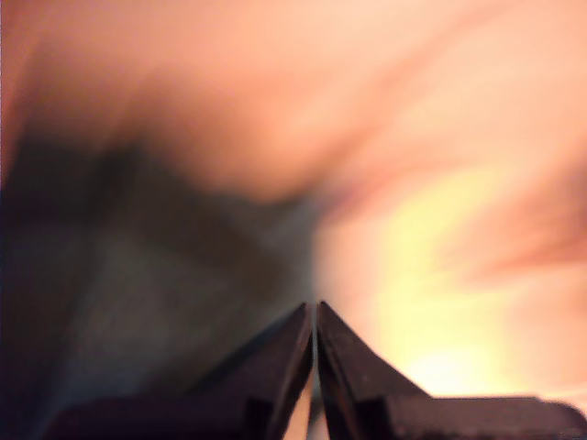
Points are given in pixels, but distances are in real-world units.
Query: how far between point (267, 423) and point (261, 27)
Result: 23.6cm.
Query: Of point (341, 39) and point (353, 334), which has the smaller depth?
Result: Point (353, 334).
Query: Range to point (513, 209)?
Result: 20.9cm.
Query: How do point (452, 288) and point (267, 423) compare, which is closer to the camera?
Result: Point (267, 423).
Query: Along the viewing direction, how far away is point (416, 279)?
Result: 19.5cm.
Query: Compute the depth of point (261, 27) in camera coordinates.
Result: 24.8cm.
